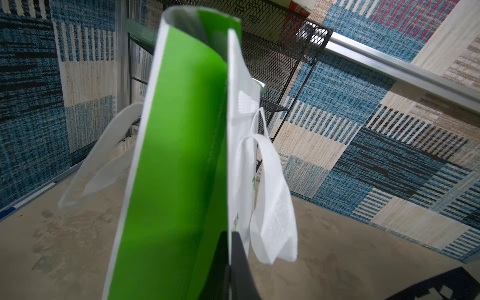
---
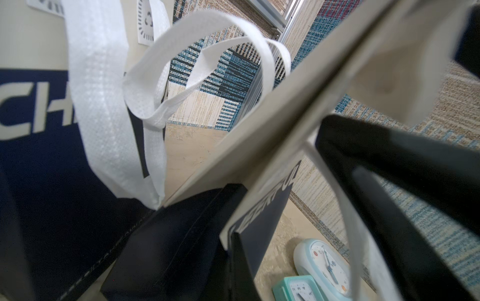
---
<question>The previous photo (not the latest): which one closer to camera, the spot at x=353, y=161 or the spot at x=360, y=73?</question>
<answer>The spot at x=360, y=73.</answer>
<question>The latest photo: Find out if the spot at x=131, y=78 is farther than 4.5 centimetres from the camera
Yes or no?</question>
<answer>Yes.</answer>
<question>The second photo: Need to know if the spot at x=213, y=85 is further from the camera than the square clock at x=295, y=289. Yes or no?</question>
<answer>Yes.</answer>
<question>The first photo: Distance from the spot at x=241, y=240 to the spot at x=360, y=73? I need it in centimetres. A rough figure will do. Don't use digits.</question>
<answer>Forty-eight centimetres.</answer>
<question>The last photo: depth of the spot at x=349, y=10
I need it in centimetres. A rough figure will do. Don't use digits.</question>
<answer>Forty-five centimetres.</answer>
